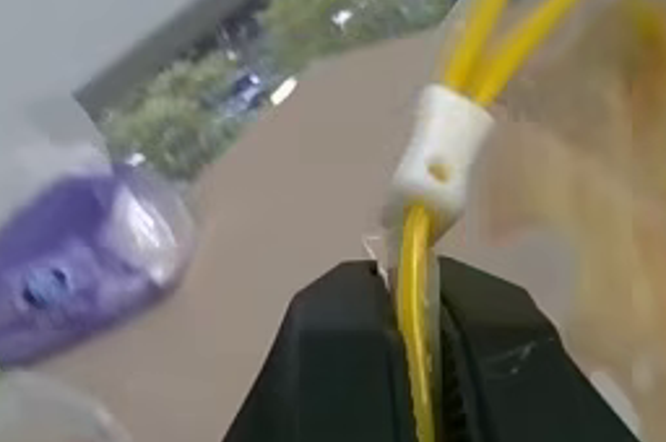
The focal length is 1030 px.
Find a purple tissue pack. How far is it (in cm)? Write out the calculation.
Pixel: (100, 245)
Edge pixels: (39, 193), (105, 325)
Span in the image = sqrt((105 - 39)^2 + (325 - 193)^2) = 148 px
Actual span: about 8.2 cm
Depth = focal length * actual span / span in the image = 1030 * 8.2 / 148 = 57.1 cm
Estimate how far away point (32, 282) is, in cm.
56.5
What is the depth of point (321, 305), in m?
0.08
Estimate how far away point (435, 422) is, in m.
0.08
